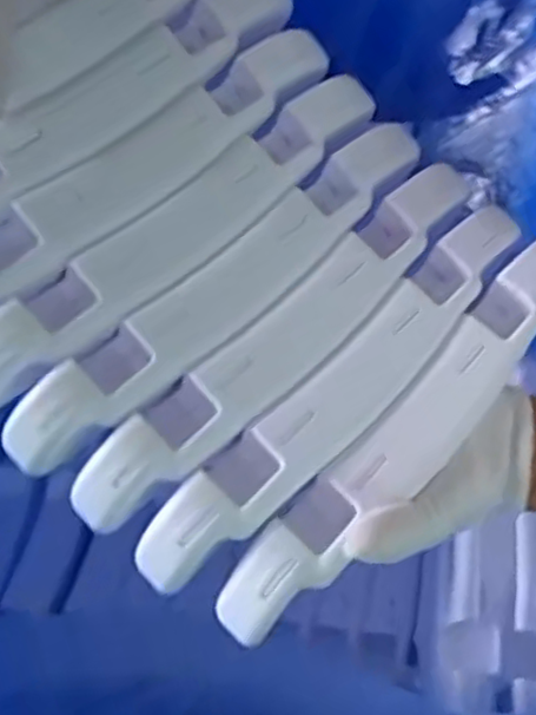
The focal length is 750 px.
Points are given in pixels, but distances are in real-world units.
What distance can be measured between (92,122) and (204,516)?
0.196 m

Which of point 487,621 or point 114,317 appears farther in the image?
point 487,621

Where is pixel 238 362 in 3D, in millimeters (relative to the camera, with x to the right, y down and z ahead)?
(-13, 2, 360)

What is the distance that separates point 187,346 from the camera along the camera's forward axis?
1.171ft

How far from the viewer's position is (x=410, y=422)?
360 millimetres

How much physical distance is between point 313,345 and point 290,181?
0.089m

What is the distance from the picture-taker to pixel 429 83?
769mm

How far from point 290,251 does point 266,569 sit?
14.9 cm

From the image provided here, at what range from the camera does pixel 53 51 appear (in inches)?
14.58

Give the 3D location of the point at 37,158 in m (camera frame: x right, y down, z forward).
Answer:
(-0.110, -0.095, 0.359)

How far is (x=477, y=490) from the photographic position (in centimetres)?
36.3

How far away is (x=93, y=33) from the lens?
0.377 meters

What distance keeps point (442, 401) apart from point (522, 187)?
31.8cm

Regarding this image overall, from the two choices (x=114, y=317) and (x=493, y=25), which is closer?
(x=114, y=317)

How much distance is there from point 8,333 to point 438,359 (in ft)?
0.655

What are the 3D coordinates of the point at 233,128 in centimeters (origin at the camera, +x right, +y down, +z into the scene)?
(-1.8, -12.0, 38.4)

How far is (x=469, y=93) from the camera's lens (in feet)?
2.217

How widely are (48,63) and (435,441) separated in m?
0.265

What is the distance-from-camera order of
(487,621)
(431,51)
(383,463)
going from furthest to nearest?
(431,51) > (487,621) > (383,463)

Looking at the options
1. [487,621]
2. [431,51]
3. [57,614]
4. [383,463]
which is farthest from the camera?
[431,51]

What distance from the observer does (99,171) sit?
1.203 ft

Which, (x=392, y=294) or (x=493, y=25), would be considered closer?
(x=392, y=294)

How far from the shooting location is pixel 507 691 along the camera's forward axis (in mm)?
494
